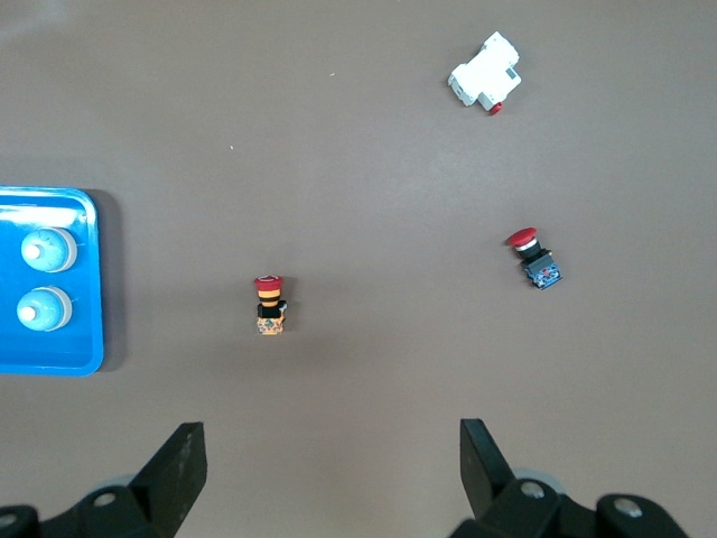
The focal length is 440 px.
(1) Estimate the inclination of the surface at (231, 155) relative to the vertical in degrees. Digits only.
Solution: 90
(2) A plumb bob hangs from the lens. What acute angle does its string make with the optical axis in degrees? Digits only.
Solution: 7
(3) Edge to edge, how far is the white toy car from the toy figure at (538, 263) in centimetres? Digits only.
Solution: 15.4
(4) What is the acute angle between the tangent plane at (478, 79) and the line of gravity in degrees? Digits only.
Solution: 89
